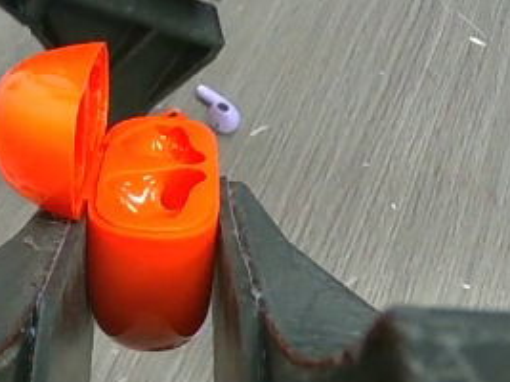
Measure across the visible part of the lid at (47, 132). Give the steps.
Physical size ≈ 2.7 cm
Opposite edges: (47, 50), (47, 211)
Size in the image = 211 - 50 = 161 px
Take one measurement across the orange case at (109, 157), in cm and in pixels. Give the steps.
Physical size ≈ 4.9 cm
Opposite edges: (42, 52), (207, 308)
Size in the image = sqrt((207 - 42)^2 + (308 - 52)^2) = 305 px
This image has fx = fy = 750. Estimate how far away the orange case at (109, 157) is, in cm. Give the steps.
Depth = focal length * physical size / size in the image = 750 * 4.9 / 305 = 12.0 cm
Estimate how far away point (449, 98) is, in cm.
35.6
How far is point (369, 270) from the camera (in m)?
0.30
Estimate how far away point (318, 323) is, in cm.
7.7
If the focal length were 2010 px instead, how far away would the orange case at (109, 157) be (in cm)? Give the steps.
Depth = focal length * physical size / size in the image = 2010 * 4.9 / 305 = 32.3 cm
